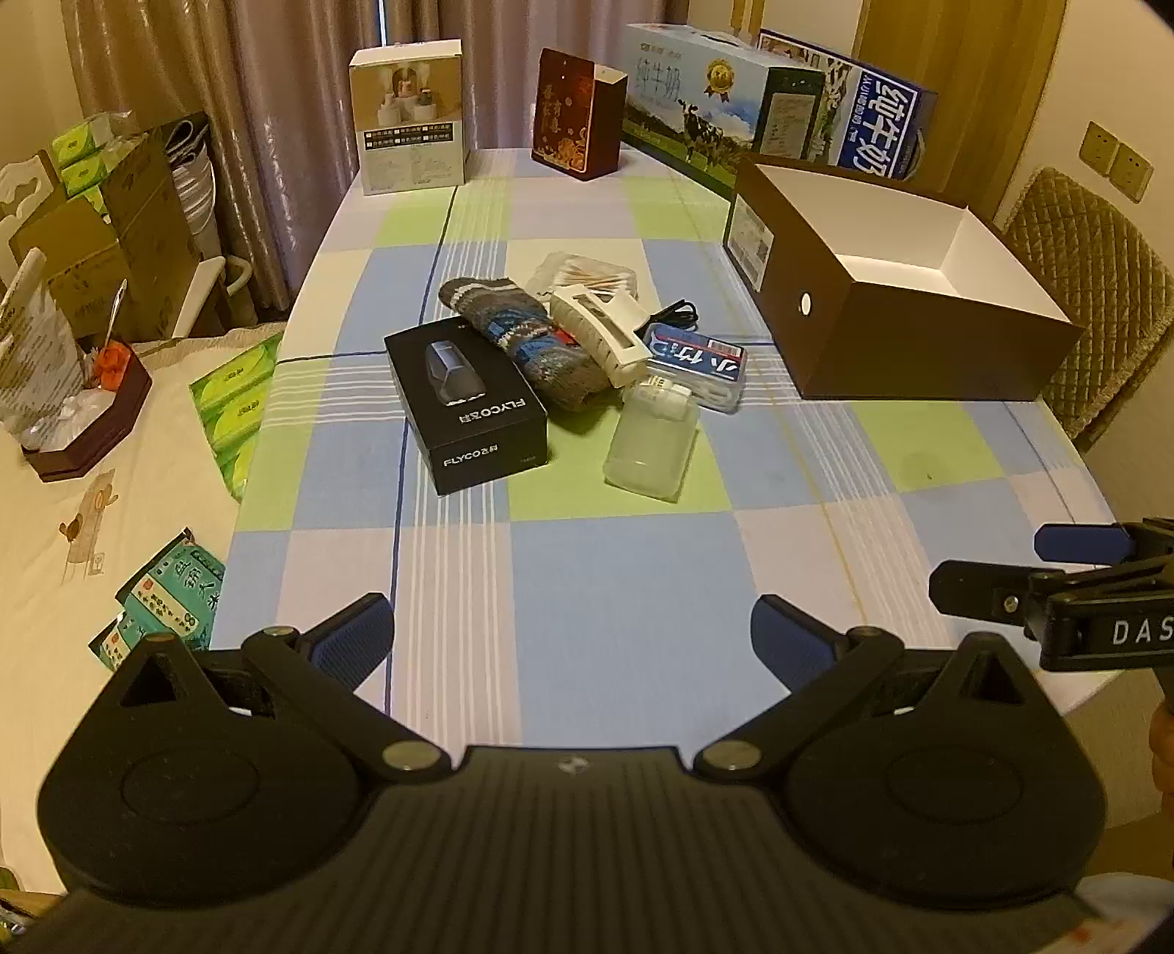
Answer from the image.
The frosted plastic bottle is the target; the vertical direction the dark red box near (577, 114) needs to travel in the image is down.
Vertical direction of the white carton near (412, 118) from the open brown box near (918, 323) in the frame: up
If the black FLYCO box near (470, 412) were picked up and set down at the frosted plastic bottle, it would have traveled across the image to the right.
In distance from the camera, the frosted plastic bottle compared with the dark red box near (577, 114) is closer.
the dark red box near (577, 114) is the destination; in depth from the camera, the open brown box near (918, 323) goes farther
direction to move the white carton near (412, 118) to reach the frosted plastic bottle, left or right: right
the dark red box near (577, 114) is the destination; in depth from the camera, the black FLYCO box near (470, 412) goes farther
